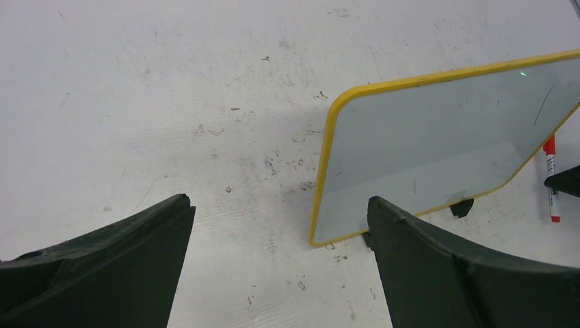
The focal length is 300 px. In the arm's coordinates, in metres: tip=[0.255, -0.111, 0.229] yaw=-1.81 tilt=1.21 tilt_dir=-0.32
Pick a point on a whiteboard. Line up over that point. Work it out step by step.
Whiteboard: at (433, 136)
Where the gripper would land: (247, 236)
Offset right in the picture ≈ 0.147 m
Offset up in the picture ≈ 0.078 m
Picture right, in the arm's axes = (cos(yaw), sin(yaw)) = (cos(-1.81), sin(-1.81)) = (-0.237, -0.972)
Picture up, in the arm's axes = (-sin(yaw), cos(yaw)) = (0.972, -0.237)
Move = offset right × picture right + offset up × picture up = 0.147 × (-0.237, -0.972) + 0.078 × (0.972, -0.237) = (0.041, -0.161) m
Target = tip + move = (0.255, -0.111) + (0.041, -0.161) = (0.296, -0.272) m
Length of the move = √(0.041² + (-0.161)²) = 0.166 m
Already lined up (within 0.02 m)? 0.166 ≥ 0.02, so no
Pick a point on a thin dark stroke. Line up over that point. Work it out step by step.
Thin dark stroke: at (552, 85)
Where the gripper would land: (247, 236)
Offset right in the picture ≈ 0.253 m
Offset up in the picture ≈ 0.126 m
Picture right, in the arm's axes = (cos(yaw), sin(yaw)) = (cos(-1.81), sin(-1.81)) = (-0.237, -0.972)
Picture up, in the arm's axes = (-sin(yaw), cos(yaw)) = (0.972, -0.237)
Move = offset right × picture right + offset up × picture up = 0.253 × (-0.237, -0.972) + 0.126 × (0.972, -0.237) = (0.063, -0.276) m
Target = tip + move = (0.255, -0.111) + (0.063, -0.276) = (0.318, -0.387) m
Length of the move = √(0.063² + (-0.276)²) = 0.283 m
Already lined up (within 0.02 m)? 0.283 ≥ 0.02, so no
